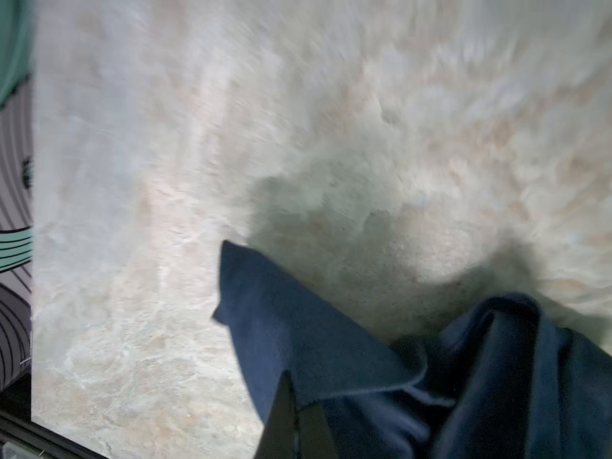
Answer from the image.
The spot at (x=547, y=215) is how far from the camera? 174 millimeters or so.
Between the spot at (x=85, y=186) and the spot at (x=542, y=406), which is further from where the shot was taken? The spot at (x=85, y=186) is further.
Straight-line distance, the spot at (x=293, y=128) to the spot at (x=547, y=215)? I get 171 millimeters.
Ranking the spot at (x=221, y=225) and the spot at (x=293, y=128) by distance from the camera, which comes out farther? It would be the spot at (x=221, y=225).
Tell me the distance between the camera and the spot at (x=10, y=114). Around 227 millimeters.
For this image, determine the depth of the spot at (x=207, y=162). I'd estimate 189 millimeters.
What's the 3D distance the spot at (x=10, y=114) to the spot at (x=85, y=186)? 114 millimeters or so.
